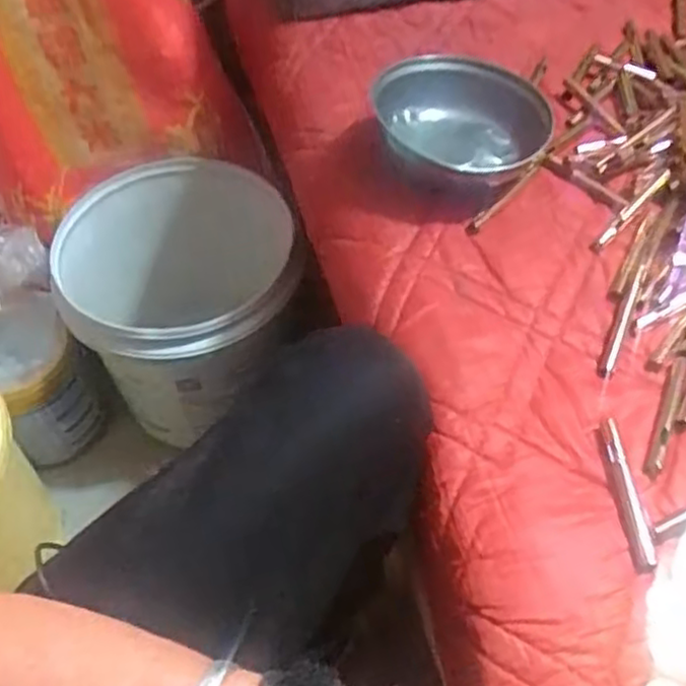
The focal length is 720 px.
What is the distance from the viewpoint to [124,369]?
2.711 ft

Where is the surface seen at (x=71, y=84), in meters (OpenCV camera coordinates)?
(-0.311, -0.296, 0.828)

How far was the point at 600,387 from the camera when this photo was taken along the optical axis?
0.470m

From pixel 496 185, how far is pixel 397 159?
0.260ft

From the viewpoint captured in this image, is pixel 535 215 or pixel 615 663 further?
pixel 535 215

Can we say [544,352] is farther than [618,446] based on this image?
Yes

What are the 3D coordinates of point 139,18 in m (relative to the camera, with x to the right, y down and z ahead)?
(-0.230, -0.367, 0.816)

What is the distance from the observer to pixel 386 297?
1.695ft

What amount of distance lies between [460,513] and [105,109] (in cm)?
68.2

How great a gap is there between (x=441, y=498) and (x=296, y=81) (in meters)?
0.475

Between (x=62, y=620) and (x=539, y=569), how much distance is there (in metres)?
0.240

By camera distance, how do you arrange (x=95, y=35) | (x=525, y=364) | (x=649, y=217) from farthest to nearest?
1. (x=95, y=35)
2. (x=649, y=217)
3. (x=525, y=364)

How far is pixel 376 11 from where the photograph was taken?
0.755 m

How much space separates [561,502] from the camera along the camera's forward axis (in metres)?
0.416

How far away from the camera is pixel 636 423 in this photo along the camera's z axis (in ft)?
1.484

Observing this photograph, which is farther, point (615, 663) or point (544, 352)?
point (544, 352)

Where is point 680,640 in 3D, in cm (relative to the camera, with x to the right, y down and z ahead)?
(17.3, 15.3, 37.3)

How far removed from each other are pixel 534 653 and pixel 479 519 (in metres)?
0.075

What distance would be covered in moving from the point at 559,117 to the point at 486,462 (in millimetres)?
346

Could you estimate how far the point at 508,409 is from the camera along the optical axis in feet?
1.494

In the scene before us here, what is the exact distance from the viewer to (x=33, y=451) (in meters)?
0.913

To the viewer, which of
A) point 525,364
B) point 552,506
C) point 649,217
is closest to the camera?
point 552,506

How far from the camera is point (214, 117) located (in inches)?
35.20
